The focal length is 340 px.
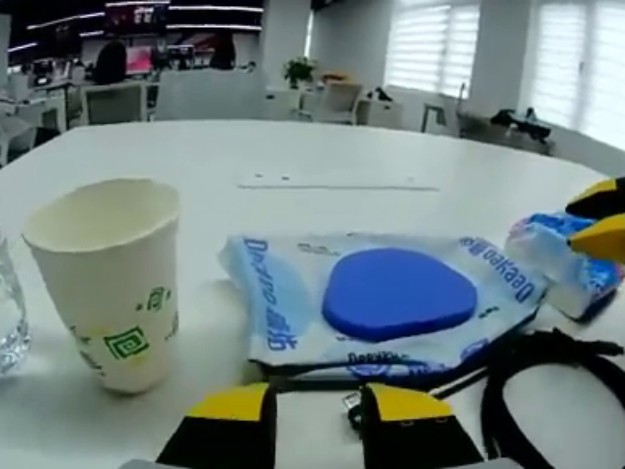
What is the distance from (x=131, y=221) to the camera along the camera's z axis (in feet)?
0.488

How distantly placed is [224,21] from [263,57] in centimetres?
104.3

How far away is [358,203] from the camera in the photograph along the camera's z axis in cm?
39.5

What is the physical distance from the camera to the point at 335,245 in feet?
0.818

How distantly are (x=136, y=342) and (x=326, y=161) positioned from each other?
0.476 m

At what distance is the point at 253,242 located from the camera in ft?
0.752

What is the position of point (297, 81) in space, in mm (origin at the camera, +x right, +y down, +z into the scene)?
(-181, -1669, 3478)

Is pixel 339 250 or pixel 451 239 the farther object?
pixel 451 239

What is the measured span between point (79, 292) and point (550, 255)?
1.023ft

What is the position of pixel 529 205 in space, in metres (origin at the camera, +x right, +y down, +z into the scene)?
(0.363, -0.048, 0.491)

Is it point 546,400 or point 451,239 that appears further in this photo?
point 451,239

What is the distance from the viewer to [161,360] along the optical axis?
5.41 inches

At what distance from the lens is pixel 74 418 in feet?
0.368

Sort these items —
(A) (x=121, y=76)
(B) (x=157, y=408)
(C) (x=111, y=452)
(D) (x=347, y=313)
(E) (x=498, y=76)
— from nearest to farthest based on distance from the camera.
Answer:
(C) (x=111, y=452)
(B) (x=157, y=408)
(D) (x=347, y=313)
(A) (x=121, y=76)
(E) (x=498, y=76)

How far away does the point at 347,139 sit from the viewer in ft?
2.571

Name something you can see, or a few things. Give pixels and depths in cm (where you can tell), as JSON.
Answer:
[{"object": "black cable", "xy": [571, 421]}, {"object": "wipes pack", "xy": [382, 302], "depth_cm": 20.0}, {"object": "paper cup", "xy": [120, 286], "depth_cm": 10.4}]

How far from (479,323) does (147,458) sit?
202 millimetres

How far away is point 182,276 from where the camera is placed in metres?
0.227
